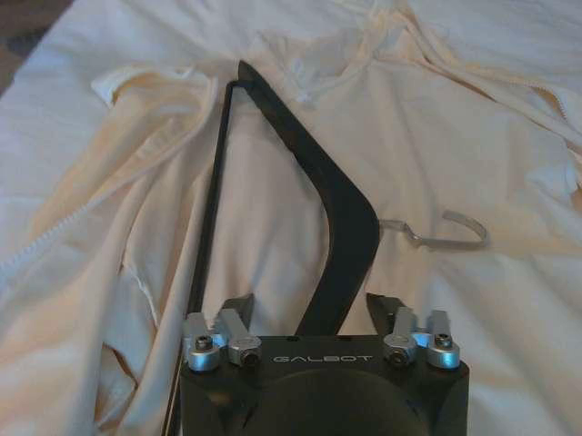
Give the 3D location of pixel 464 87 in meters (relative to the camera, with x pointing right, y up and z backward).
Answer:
(0.193, 0.152, -0.399)

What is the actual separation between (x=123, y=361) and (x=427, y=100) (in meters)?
0.377

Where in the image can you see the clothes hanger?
[338, 228]

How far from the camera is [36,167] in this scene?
0.931ft

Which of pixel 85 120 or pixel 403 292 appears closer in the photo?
pixel 403 292

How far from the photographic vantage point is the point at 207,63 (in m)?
0.415

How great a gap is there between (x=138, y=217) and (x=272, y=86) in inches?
8.78

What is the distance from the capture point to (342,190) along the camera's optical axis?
29.2cm

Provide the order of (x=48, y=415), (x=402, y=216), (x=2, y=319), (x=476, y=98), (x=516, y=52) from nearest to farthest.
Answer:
(x=48, y=415), (x=2, y=319), (x=402, y=216), (x=476, y=98), (x=516, y=52)

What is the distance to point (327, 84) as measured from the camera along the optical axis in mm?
403

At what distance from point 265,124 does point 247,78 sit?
0.242ft

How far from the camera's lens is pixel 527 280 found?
10.20 inches

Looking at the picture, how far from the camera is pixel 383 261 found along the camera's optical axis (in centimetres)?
25.9

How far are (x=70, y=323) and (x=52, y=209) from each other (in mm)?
91

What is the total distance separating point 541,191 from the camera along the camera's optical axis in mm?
308

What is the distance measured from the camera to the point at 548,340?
23.2 cm

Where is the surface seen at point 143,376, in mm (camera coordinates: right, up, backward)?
(-79, -82, -188)

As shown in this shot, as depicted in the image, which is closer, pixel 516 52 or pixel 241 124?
pixel 241 124
